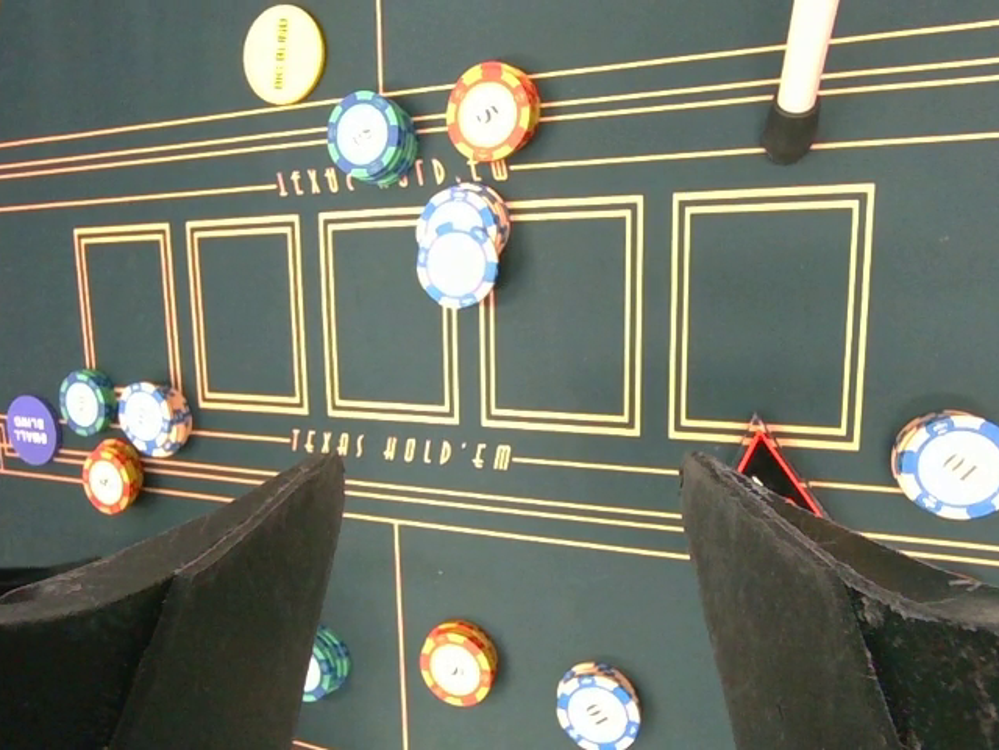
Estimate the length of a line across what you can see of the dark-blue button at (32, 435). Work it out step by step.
Physical size: about 4.8 cm
Endpoints: (32, 396), (32, 464)
Apparent size = 464 - 396 = 68 px
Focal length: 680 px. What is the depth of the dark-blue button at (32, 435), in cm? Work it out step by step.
Depth = focal length * physical size / apparent size = 680 * 4.8 / 68 = 48.0 cm
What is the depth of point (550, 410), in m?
0.326
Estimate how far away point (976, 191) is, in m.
0.254
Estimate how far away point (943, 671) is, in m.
0.058
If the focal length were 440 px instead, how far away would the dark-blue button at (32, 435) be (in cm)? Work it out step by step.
Depth = focal length * physical size / apparent size = 440 * 4.8 / 68 = 31.1 cm
